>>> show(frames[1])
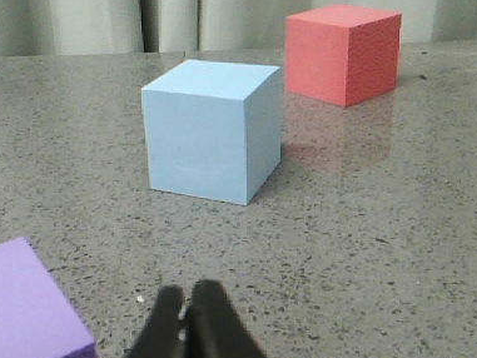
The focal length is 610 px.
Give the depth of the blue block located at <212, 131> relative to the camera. ~32.3 centimeters
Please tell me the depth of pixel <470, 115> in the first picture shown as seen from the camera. ~44.3 centimeters
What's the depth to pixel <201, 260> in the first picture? ~28.8 centimeters
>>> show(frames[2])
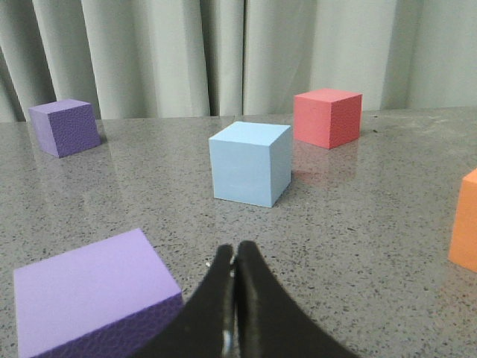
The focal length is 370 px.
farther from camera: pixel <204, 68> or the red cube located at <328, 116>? Pixel <204, 68>
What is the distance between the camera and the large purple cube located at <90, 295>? ~15.5 centimeters
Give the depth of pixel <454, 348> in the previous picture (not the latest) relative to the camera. ~23.6 centimeters
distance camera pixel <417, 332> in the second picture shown ~20.1 centimeters
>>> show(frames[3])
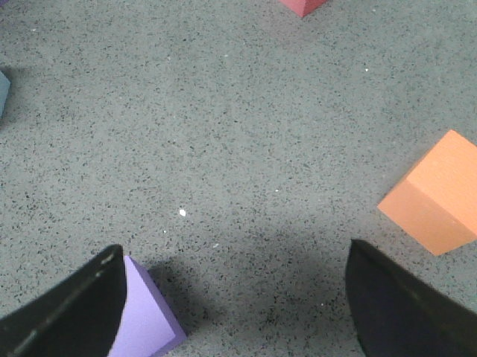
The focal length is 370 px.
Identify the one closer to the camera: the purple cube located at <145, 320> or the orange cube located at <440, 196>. The purple cube
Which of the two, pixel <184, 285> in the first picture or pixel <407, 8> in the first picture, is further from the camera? Pixel <407, 8> in the first picture
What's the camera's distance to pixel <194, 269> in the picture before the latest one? ~26.1 centimeters
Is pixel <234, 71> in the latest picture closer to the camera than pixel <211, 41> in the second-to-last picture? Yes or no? Yes
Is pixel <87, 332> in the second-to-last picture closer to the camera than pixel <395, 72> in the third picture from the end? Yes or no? Yes
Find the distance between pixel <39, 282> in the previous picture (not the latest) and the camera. ~16.4 centimeters
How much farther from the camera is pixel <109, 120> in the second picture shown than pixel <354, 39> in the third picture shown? 24.8 centimeters
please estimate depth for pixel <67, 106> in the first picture ~48.1 centimeters
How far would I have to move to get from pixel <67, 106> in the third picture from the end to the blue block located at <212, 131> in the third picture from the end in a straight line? ~20.3 centimeters
